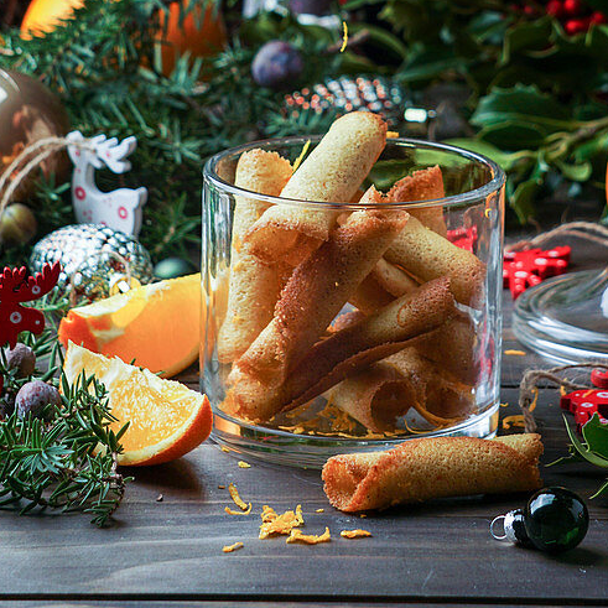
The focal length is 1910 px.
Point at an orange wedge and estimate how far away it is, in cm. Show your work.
Pixel: (145, 408)
Opposite edges: (68, 348), (196, 447)
Size in pixels = √((196 - 68)² + (447 - 348)²) = 162 px
Actual size ≈ 5.1 cm
Depth = focal length × actual size / size in pixels = 1910 × 5.1 / 162 = 60.1 cm
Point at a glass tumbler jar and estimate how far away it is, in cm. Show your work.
Pixel: (362, 337)
Opposite edges: (212, 405), (502, 225)
Size in pixels = √((502 - 212)² + (405 - 225)²) = 341 px
Actual size ≈ 10.7 cm
Depth = focal length × actual size / size in pixels = 1910 × 10.7 / 341 = 59.9 cm
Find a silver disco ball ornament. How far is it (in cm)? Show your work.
Pixel: (92, 260)
Opposite edges: (31, 253), (151, 268)
Size in pixels = √((151 - 31)² + (268 - 253)²) = 121 px
Actual size ≈ 4.5 cm
Depth = focal length × actual size / size in pixels = 1910 × 4.5 / 121 = 71.0 cm
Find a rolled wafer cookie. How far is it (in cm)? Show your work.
Pixel: (342, 353)
Opposite edges: (229, 414), (451, 296)
Size in pixels = √((451 - 229)² + (414 - 296)²) = 251 px
Actual size ≈ 7.8 cm
Depth = focal length × actual size / size in pixels = 1910 × 7.8 / 251 = 59.4 cm
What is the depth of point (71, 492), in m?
0.58
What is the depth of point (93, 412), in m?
0.59
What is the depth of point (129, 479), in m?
0.60
